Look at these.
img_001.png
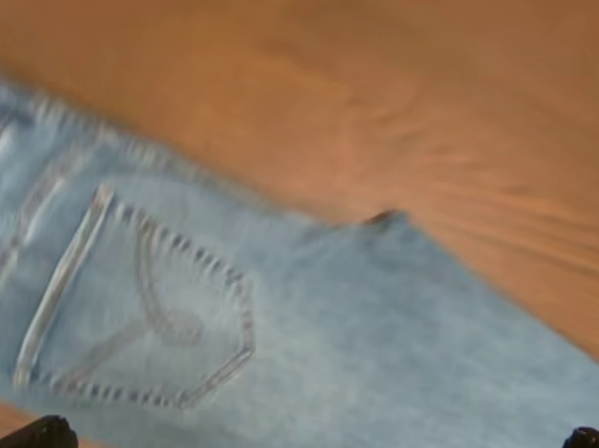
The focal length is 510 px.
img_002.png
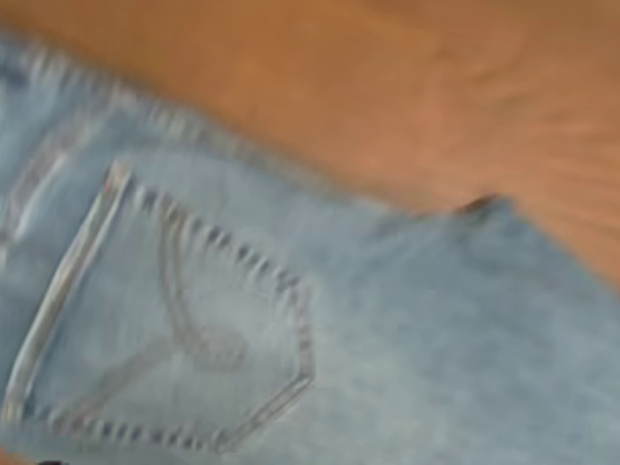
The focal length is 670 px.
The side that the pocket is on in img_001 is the left.
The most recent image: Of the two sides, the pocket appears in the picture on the left.
